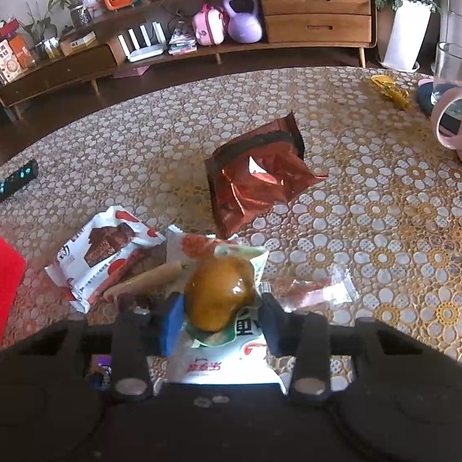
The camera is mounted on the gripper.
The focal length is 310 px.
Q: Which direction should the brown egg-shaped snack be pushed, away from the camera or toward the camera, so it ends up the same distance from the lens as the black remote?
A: away from the camera
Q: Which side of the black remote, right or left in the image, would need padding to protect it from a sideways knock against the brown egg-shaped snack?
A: right
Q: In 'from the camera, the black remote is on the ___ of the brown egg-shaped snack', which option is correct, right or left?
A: left
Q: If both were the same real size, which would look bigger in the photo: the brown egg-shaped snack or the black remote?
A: the brown egg-shaped snack
